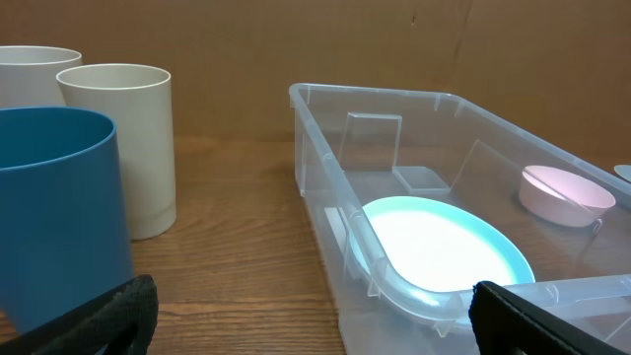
Query: What is the current distance between the fingertips and the blue cup? Answer in mm.
Result: About 176 millimeters.
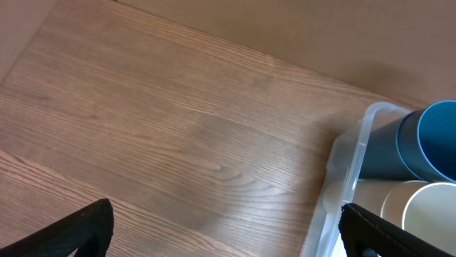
Query: What is the current distance between the fingertips and the blue cup at (x=426, y=138)? Answer in mm.
Result: About 342 millimeters.
